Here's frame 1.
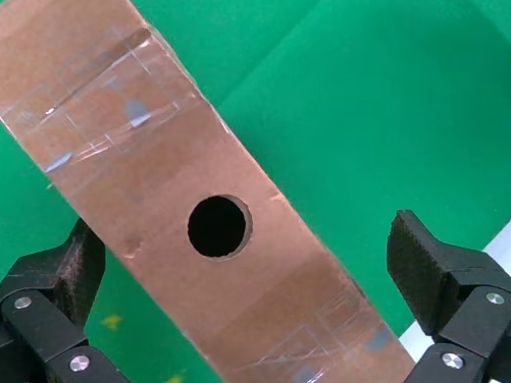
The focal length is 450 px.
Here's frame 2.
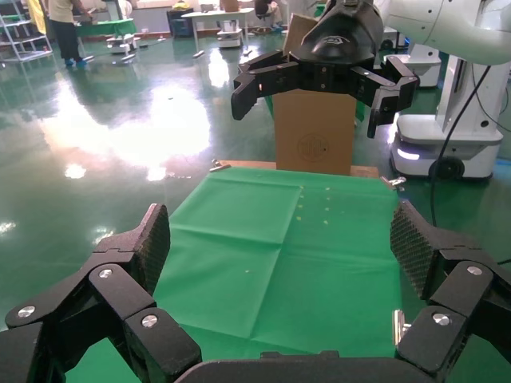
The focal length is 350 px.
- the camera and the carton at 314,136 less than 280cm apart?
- Yes
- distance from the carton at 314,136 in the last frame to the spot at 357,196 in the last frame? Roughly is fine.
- 58cm
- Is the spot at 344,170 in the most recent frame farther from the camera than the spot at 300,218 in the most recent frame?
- Yes
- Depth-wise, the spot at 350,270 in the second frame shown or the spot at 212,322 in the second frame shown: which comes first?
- The spot at 212,322 in the second frame shown is the nearer one.
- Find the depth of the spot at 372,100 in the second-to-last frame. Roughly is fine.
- I'd say 40cm.
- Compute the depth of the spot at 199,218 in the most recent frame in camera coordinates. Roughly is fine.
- I'd say 93cm.
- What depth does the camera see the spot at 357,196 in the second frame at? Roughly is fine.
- That's 104cm.
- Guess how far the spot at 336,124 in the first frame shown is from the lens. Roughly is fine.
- It's 39cm away.
